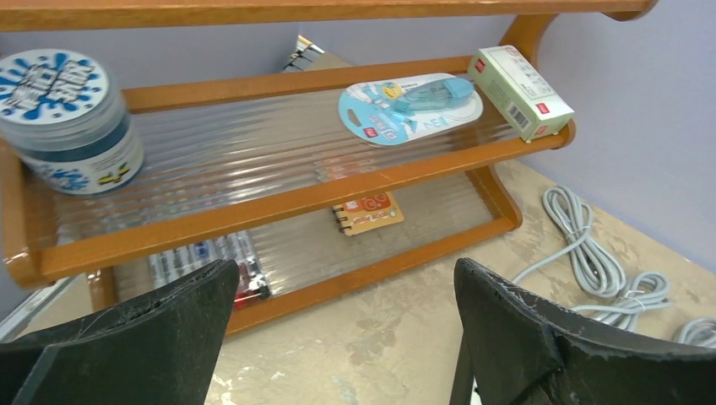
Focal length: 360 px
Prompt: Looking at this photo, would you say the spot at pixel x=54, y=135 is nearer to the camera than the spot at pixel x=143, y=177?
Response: Yep.

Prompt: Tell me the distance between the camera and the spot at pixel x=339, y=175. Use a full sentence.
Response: The depth of the spot at pixel x=339, y=175 is 31.6 centimeters.

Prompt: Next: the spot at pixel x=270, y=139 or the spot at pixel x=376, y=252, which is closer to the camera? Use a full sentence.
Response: In the depth comparison of the spot at pixel x=270, y=139 and the spot at pixel x=376, y=252, the closer one is the spot at pixel x=270, y=139.

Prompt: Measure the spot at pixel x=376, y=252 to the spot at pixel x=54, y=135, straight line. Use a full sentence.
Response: The Euclidean distance from the spot at pixel x=376, y=252 to the spot at pixel x=54, y=135 measures 32.8 centimeters.

